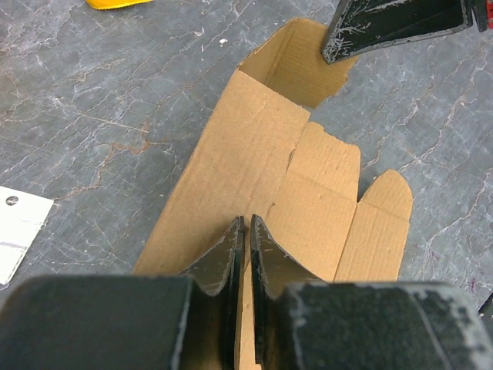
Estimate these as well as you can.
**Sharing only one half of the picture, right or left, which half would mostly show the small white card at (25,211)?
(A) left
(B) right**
A

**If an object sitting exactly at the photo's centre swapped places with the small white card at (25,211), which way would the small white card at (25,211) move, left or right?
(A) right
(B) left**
A

